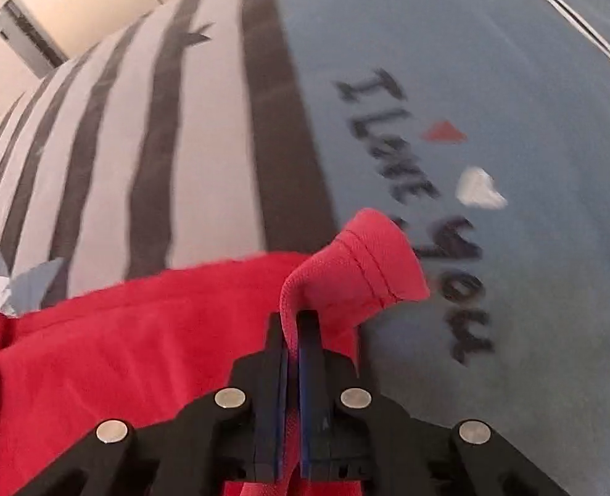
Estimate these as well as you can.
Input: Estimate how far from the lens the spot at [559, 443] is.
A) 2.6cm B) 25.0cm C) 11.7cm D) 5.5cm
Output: C)
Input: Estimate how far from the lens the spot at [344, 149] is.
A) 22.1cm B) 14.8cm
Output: A)
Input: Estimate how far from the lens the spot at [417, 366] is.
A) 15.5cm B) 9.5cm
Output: A)
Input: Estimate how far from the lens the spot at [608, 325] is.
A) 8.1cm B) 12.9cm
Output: B)
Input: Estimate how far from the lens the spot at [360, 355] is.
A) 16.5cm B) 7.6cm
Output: A)
